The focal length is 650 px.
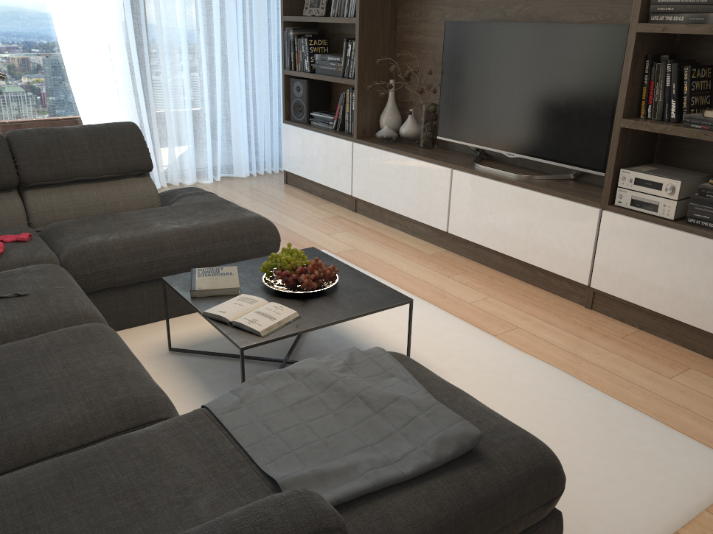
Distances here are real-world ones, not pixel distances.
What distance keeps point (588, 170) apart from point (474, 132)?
81 centimetres

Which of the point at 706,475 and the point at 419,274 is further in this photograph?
the point at 419,274

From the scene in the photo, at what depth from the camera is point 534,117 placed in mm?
3476

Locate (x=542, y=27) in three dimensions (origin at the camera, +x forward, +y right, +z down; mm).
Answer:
(3333, 944, -1218)

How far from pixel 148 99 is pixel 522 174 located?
9.59ft

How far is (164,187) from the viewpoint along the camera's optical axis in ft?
17.3

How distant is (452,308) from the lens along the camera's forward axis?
125 inches

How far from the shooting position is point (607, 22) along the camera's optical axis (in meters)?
3.19

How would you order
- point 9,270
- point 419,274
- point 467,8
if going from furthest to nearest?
point 467,8 > point 419,274 > point 9,270

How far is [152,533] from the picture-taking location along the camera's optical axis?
121 cm

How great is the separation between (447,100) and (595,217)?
134 cm

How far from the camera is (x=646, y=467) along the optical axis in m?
2.05

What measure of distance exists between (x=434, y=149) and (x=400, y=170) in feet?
0.91

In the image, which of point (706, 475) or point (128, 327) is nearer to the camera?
point (706, 475)

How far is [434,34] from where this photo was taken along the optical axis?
4.16 metres

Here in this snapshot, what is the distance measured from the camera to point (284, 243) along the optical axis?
159 inches

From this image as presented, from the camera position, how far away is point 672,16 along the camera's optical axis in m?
2.66

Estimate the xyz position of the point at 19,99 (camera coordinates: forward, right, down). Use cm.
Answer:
(485, -250, -125)

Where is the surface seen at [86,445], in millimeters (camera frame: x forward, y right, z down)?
(1521, -630, 418)

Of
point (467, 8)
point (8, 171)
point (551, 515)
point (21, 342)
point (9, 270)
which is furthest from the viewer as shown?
point (467, 8)

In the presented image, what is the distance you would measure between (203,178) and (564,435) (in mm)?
3936

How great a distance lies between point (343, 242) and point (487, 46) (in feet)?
4.65

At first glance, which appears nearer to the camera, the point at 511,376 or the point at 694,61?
the point at 511,376
